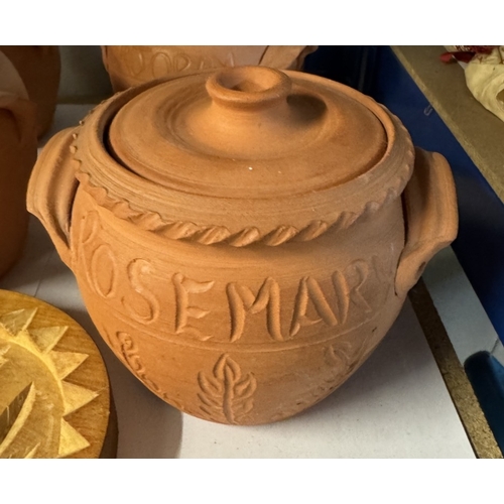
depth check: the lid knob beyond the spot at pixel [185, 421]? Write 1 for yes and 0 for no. 0
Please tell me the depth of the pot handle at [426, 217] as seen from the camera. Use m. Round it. 0.34
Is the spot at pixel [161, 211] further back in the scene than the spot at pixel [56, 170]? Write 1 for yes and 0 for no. 0
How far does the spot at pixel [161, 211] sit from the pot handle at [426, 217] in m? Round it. 0.11
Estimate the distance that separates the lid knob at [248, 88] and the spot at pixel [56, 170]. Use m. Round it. 0.09
